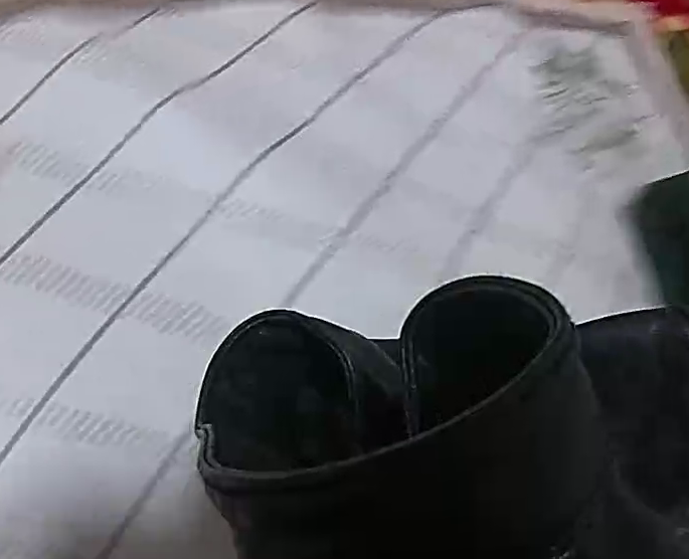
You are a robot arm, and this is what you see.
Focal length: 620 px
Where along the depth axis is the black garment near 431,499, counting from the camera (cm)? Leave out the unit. 7.4
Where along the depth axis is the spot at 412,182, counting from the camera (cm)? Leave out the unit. 33.3
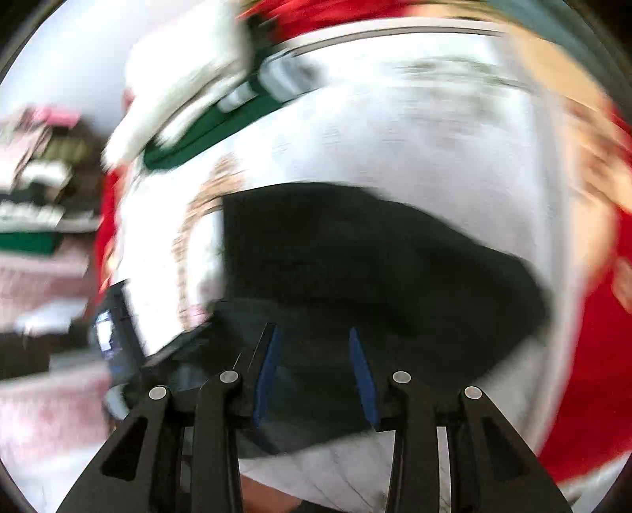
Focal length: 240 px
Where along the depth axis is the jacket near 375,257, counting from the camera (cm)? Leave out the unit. 18.2
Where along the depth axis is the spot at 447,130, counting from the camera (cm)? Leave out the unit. 15.4
